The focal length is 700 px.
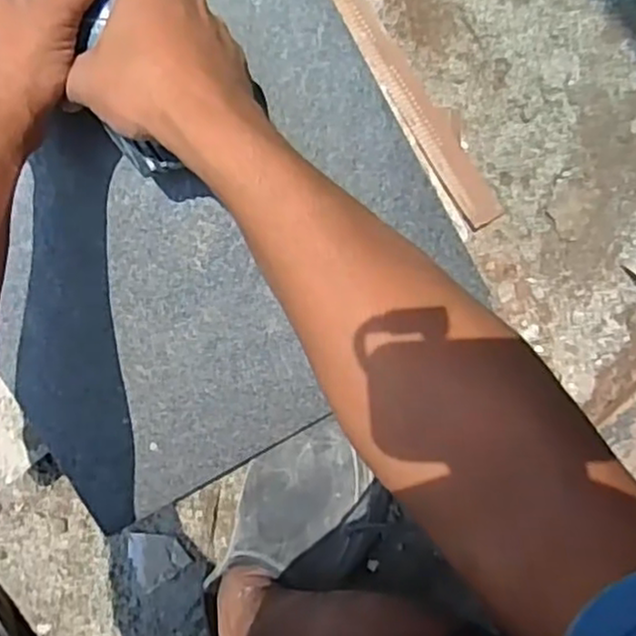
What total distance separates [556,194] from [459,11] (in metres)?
0.155

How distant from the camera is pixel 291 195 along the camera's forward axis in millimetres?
309

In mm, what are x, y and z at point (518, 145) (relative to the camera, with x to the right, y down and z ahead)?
(148, -130, 528)

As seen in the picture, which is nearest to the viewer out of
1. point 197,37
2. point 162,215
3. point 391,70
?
point 197,37

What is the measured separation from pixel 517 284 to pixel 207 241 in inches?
9.66

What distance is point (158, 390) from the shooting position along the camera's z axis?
47.2 centimetres

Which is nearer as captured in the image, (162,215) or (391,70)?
(162,215)

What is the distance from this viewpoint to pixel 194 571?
0.587 meters

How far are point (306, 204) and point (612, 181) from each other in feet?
1.093

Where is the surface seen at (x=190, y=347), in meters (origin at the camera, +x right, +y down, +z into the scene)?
(-0.086, 0.019, 0.467)

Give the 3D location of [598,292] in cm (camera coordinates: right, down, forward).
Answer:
(22.0, -2.2, 57.6)

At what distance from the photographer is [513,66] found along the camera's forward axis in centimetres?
51.5

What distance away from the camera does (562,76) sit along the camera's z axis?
0.513 metres

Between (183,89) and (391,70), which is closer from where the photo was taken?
(183,89)

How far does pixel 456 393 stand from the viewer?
285mm

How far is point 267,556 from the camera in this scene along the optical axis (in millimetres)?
524

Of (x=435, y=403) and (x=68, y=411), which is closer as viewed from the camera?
(x=435, y=403)

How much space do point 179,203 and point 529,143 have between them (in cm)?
26.5

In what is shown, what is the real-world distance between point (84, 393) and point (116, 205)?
0.131 metres

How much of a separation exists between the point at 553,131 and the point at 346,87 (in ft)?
0.573

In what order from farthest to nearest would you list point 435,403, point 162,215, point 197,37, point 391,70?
point 391,70, point 162,215, point 197,37, point 435,403

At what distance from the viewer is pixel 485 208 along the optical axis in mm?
531

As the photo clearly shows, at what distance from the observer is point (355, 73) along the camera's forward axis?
0.443 meters
